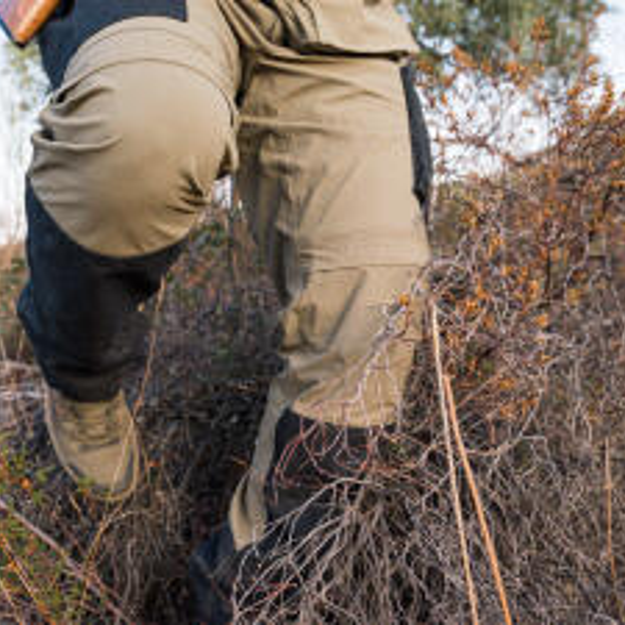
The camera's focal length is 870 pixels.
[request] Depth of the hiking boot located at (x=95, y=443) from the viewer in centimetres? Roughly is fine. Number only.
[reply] 120
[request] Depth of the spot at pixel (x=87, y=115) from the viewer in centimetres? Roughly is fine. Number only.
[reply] 86
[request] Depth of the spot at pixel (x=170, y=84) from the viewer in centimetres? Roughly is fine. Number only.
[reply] 86
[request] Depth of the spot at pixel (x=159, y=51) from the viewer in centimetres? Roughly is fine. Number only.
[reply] 87
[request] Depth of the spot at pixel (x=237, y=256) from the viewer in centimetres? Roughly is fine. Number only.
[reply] 153
